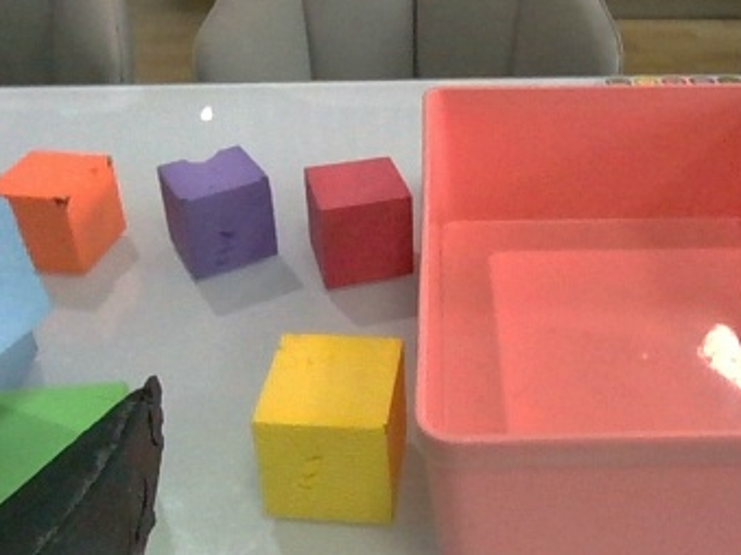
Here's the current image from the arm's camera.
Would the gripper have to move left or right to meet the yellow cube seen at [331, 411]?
Left, I think.

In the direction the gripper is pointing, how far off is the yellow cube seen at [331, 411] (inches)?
It's 8.2 in.

